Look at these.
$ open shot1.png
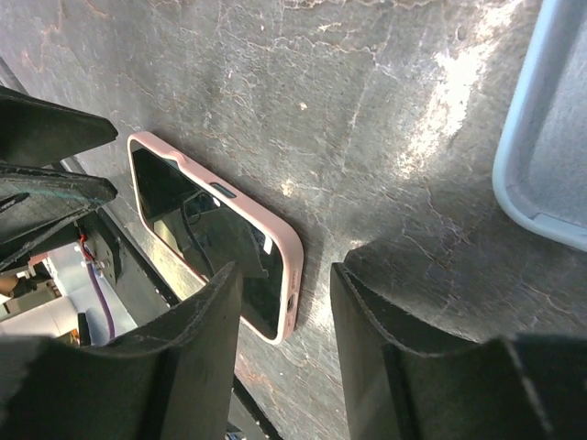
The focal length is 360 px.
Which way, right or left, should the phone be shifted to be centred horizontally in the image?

Right.

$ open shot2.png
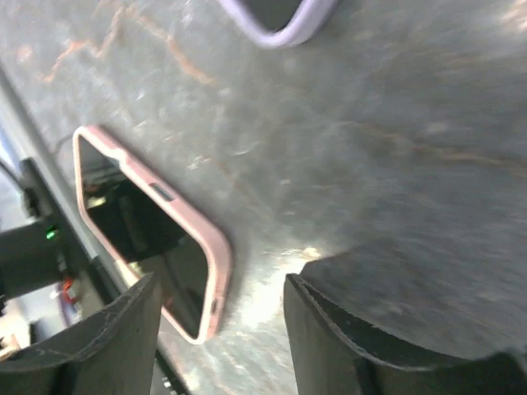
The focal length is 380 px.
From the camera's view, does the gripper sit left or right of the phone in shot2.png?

Right.

